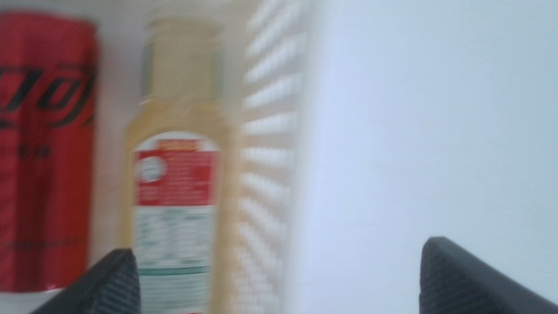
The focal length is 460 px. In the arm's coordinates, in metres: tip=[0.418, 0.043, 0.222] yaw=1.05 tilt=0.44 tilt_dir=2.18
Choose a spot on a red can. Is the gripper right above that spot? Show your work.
Red can: at (41, 44)
Going straight down, the gripper lands at: (222, 219)
Error right in the picture ≈ -0.090 m
Error up in the picture ≈ 0.094 m
Picture right, in the arm's axes = (cos(yaw), sin(yaw)) = (cos(1.05), sin(1.05)) = (0.498, 0.867)
Picture up, in the arm's axes = (-sin(yaw), cos(yaw)) = (-0.867, 0.498)
Move = error right × picture right + error up × picture up = -0.090 × (0.498, 0.867) + 0.094 × (-0.867, 0.498) = (-0.126, -0.031) m
Target = tip + move = (0.418, 0.043) + (-0.126, -0.031) = (0.292, 0.012) m
Length of the move = √((-0.126)² + (-0.031)²) = 0.130 m
Lined up (within 0.02 m)? 0.130 ≥ 0.02, so no
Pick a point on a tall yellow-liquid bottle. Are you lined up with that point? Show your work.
Tall yellow-liquid bottle: at (178, 144)
Going straight down, the gripper lands at: (222, 219)
Error right in the picture ≈ -0.026 m
Error up in the picture ≈ 0.044 m
Picture right, in the arm's axes = (cos(yaw), sin(yaw)) = (cos(1.05), sin(1.05)) = (0.498, 0.867)
Picture up, in the arm's axes = (-sin(yaw), cos(yaw)) = (-0.867, 0.498)
Move = error right × picture right + error up × picture up = -0.026 × (0.498, 0.867) + 0.044 × (-0.867, 0.498) = (-0.051, -0.001) m
Target = tip + move = (0.418, 0.043) + (-0.051, -0.001) = (0.367, 0.042) m
Length of the move = √((-0.051)² + (-0.001)²) = 0.051 m
Lined up (within 0.02 m)? 0.051 ≥ 0.02, so no
